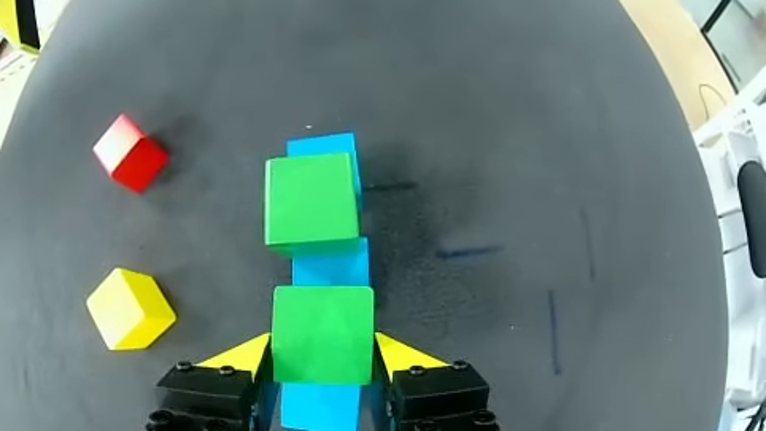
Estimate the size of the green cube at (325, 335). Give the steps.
Actual span ~ 2.8 cm
Edge pixels: (270, 334), (374, 336)
Span in the image = sqrt((374 - 270)**2 + (336 - 334)**2) = 104 px
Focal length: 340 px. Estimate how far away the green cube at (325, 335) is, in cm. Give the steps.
Depth = focal length * actual span / span in the image = 340 * 2.8 / 104 = 9.2 cm
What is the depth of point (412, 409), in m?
0.068
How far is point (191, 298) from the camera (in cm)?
16.0
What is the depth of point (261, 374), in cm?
8.3
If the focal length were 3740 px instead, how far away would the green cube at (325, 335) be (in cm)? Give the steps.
Depth = focal length * actual span / span in the image = 3740 * 2.8 / 104 = 100.7 cm
